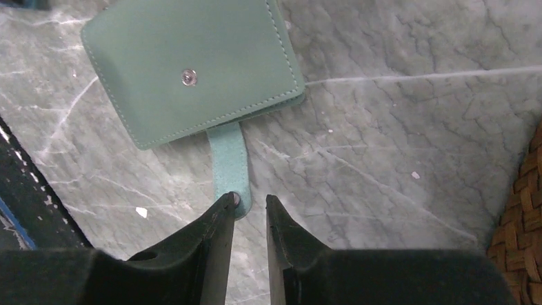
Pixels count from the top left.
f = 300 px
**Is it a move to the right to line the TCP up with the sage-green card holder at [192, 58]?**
no

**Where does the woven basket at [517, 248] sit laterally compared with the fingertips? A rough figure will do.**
12 centimetres to the right, roughly.

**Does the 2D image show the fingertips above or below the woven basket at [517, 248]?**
The fingertips appear above the woven basket at [517, 248] in the 2D image.

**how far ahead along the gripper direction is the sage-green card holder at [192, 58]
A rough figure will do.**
It's 5 centimetres.

